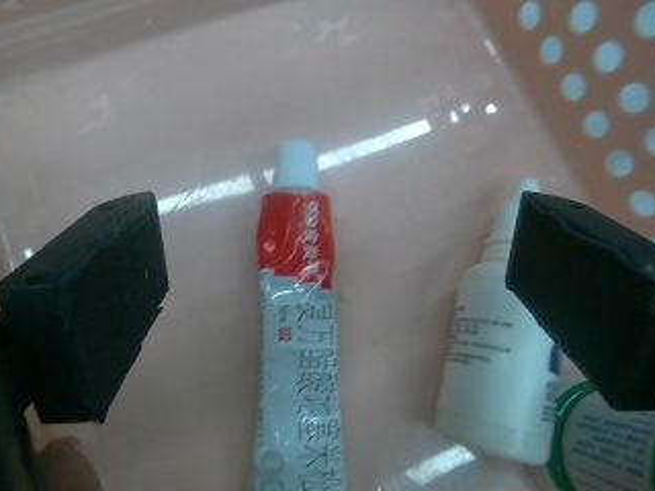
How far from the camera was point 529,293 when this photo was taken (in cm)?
9.1

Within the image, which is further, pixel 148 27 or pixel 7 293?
pixel 148 27

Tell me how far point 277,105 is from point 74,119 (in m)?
0.07

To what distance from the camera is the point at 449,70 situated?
17.2 cm

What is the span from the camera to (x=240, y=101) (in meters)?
0.16

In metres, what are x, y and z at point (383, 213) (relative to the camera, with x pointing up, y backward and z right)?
(0.011, -0.156, 0.020)

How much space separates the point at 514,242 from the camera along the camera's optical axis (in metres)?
0.10

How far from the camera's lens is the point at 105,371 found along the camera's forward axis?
0.244 ft

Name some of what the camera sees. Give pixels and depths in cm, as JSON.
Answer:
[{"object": "red-and-silver tube", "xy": [291, 307], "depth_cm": 12.9}, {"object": "white dropper bottle", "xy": [496, 359], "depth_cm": 12.0}, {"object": "green-capped bottle", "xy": [613, 438], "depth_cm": 10.6}]

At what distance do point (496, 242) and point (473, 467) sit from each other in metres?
0.07

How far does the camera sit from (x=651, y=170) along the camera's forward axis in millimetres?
137

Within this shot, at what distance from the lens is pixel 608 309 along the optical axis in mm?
71

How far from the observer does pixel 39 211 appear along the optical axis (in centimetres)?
14.1

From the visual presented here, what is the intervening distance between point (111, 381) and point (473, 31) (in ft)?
0.58

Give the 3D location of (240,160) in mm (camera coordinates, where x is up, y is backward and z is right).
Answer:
(30, -154, -30)

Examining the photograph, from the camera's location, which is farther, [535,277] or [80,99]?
[80,99]

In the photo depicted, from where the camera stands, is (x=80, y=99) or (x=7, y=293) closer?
(x=7, y=293)

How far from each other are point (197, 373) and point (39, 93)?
111 mm
